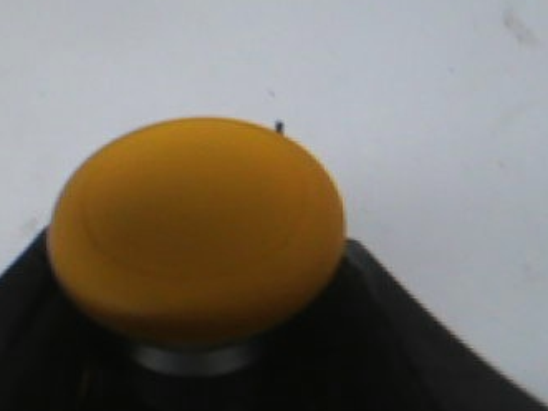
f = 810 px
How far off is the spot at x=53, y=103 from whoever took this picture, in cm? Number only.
28.2
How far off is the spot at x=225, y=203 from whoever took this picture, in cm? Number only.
10.6
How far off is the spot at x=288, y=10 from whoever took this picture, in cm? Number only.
29.2
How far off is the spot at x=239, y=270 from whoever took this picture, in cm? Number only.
10.0
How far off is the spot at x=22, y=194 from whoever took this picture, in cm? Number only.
27.9
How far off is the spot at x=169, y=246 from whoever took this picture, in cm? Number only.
10.2
